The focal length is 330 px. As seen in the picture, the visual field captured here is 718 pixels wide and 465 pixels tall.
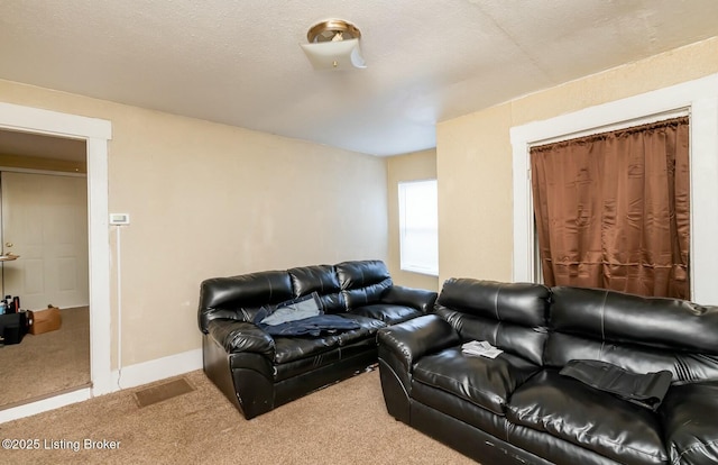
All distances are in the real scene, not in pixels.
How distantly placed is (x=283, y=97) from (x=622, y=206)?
266cm

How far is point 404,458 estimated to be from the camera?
188 centimetres

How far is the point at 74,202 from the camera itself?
527cm

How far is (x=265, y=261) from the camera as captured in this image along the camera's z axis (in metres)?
3.71

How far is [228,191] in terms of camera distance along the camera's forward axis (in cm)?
342

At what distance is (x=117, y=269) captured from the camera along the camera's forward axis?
2791mm

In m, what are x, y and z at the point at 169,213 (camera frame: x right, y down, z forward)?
(-1.76, -0.17, 3.07)

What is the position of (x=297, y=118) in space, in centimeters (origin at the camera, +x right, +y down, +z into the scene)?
(-60, -111, 321)

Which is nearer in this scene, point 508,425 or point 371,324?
point 508,425

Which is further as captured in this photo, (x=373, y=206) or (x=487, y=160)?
(x=373, y=206)

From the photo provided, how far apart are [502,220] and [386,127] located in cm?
153

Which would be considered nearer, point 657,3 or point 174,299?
point 657,3

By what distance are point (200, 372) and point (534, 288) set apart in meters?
3.00

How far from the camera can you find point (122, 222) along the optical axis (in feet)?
9.21

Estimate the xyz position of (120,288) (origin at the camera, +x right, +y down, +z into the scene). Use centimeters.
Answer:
(-203, 47, 281)

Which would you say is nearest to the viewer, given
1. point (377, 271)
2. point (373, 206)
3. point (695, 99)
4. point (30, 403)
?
point (695, 99)

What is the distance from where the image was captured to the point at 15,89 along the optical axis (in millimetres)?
2357

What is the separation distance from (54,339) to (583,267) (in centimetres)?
560

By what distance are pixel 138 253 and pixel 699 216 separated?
413cm

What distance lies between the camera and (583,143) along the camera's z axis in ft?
8.17

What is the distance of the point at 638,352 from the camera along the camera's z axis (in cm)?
182

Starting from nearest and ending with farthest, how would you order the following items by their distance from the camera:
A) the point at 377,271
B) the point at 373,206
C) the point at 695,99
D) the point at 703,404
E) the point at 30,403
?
the point at 703,404 < the point at 695,99 < the point at 30,403 < the point at 377,271 < the point at 373,206

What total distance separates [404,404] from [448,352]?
1.46 ft
